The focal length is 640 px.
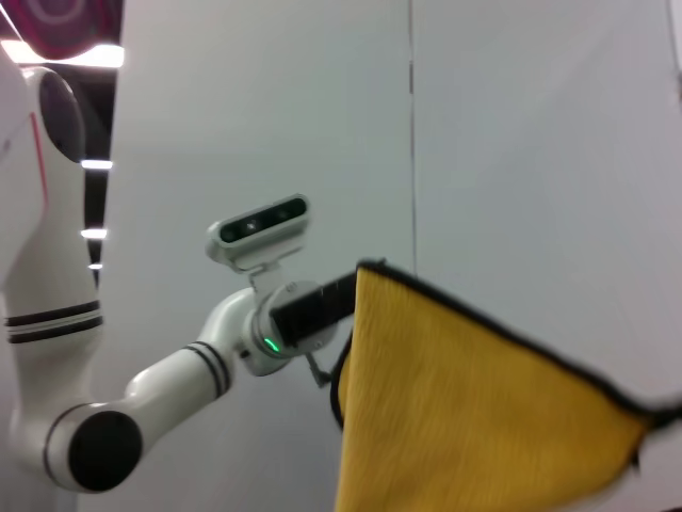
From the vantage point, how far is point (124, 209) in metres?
0.807

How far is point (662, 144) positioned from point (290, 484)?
0.674 m

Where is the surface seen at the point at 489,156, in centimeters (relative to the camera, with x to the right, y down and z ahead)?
(19.0, -13.6, 87.0)

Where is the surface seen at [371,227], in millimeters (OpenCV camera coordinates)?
(30, -39, 832)

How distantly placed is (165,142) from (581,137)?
557mm

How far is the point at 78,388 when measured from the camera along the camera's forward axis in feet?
1.690

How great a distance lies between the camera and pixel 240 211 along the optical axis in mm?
819

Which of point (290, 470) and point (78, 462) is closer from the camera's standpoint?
point (78, 462)

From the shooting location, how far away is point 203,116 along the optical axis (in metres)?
0.839

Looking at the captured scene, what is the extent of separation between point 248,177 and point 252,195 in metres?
0.025

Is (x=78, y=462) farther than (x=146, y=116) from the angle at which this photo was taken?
No

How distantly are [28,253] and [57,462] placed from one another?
6.16 inches

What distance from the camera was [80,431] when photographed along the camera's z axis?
19.10 inches

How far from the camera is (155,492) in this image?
0.743 meters

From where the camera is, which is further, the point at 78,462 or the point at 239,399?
the point at 239,399

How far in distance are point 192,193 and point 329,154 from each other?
0.184 meters

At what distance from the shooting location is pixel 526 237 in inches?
33.60

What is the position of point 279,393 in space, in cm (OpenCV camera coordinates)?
(-8.3, 16.3, 77.9)

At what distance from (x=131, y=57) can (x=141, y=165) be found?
149mm

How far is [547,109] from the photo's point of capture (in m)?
0.893

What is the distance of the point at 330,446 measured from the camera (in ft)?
2.538
